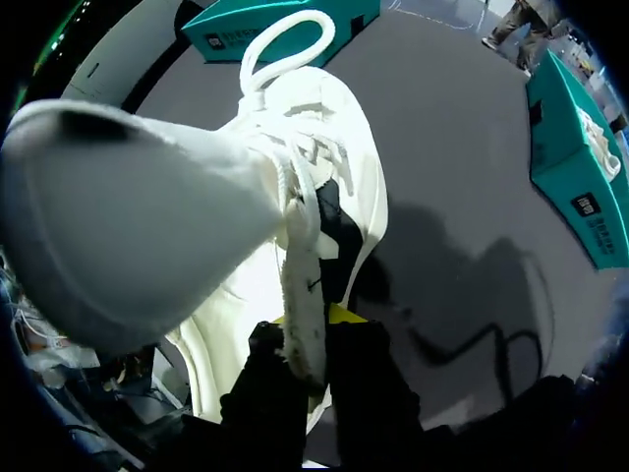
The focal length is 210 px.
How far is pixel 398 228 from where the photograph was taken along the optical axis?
9.01 inches

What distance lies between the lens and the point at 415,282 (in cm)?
21.6

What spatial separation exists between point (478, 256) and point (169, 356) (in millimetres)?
540

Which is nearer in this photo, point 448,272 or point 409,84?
point 448,272

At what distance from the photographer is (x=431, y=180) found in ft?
0.745

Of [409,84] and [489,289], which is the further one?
[409,84]

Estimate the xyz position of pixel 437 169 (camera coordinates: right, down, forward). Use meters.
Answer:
(0.155, -0.073, 0.227)

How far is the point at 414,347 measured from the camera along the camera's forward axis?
20.4cm

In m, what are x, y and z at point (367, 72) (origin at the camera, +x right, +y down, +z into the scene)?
(0.083, -0.255, 0.267)

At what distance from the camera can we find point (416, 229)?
224mm

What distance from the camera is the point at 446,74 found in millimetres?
238

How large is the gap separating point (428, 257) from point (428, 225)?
0.037m

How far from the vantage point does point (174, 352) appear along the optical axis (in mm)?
270

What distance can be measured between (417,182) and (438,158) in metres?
0.050

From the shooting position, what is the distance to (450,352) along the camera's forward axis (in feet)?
0.625

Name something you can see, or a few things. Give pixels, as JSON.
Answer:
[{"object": "shoe", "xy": [324, 197]}]

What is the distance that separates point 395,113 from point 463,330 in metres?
0.307
